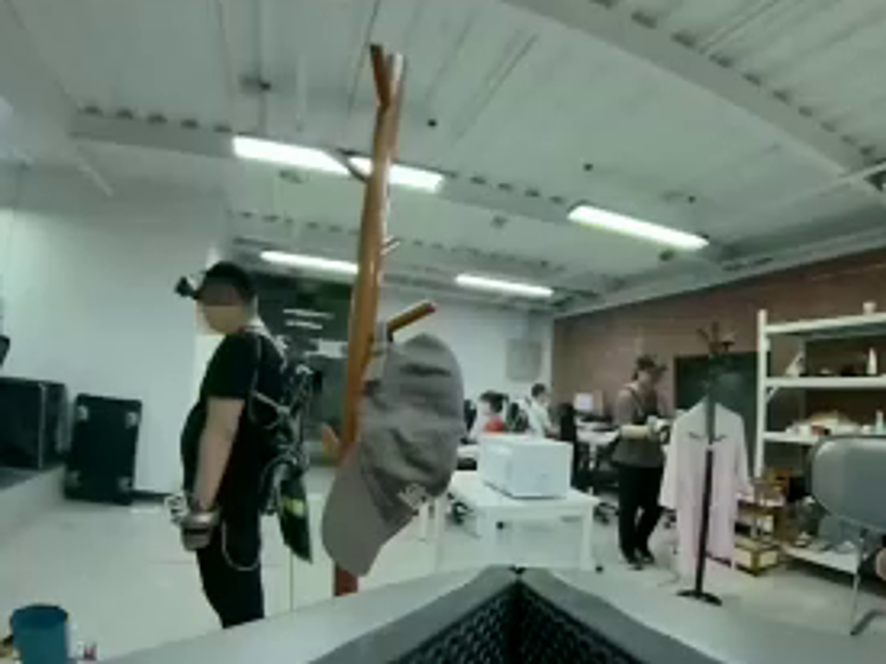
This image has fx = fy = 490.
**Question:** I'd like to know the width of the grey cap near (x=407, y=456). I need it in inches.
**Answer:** 4.2 inches

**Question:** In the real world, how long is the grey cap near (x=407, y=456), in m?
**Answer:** 0.283 meters

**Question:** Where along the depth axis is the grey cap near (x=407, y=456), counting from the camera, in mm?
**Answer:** 507 millimeters

